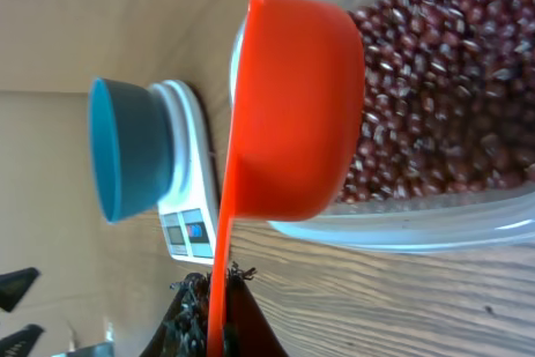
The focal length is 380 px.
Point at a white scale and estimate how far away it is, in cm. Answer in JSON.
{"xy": [186, 205], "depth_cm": 43.0}
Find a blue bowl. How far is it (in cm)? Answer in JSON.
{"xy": [127, 113], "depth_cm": 36.8}
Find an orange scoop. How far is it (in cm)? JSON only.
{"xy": [294, 133], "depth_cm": 9.1}
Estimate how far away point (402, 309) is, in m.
0.209
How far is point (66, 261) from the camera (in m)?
1.108
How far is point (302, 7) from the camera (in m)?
0.095
